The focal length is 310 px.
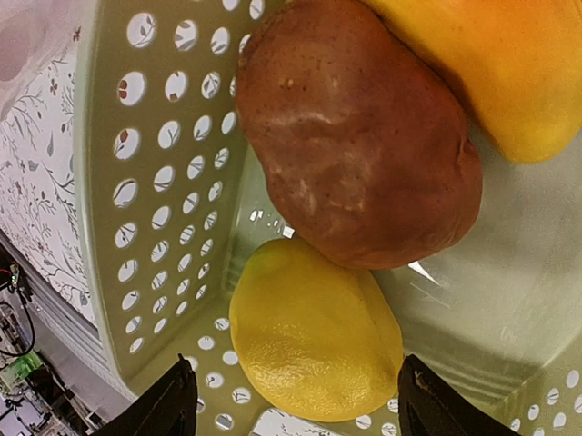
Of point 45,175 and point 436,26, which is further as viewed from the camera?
point 45,175

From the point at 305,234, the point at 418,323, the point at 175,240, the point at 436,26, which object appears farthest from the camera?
the point at 418,323

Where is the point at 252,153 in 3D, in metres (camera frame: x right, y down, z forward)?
(-0.018, -0.028, 0.134)

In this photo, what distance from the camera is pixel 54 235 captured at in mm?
260

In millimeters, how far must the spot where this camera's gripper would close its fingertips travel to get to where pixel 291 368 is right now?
3

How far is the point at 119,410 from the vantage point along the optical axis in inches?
17.13

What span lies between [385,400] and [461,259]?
2.58 inches

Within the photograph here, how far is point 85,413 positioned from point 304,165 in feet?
3.354

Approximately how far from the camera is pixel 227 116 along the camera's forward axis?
0.353ft

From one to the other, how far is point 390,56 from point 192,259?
110 mm

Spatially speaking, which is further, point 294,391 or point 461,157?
point 294,391

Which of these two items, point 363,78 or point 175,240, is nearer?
point 363,78

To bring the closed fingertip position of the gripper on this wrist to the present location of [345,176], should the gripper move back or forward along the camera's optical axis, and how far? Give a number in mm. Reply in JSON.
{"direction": "back", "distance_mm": 23}

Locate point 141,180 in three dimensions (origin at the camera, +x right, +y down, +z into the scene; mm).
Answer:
(-44, -10, 83)

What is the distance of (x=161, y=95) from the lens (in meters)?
0.075

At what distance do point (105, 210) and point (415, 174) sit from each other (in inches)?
3.15

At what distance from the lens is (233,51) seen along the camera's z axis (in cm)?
9.1

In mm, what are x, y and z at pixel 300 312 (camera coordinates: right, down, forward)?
(3, 30, 95)

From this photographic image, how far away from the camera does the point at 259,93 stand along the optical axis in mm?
74

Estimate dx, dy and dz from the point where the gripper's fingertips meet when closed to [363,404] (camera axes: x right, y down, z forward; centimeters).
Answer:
(2.5, 1.7, 0.4)

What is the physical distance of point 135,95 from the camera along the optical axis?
6.7cm

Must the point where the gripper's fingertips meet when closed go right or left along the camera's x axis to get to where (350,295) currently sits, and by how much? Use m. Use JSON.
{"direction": "right", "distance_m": 0.018}

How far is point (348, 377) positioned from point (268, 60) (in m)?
0.098

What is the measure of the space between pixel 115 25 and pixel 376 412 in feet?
0.563

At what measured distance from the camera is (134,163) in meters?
0.077

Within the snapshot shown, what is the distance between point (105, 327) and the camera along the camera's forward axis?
9.2 centimetres

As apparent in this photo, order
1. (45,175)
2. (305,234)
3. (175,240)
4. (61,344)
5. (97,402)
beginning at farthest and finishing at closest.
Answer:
(97,402)
(61,344)
(45,175)
(175,240)
(305,234)
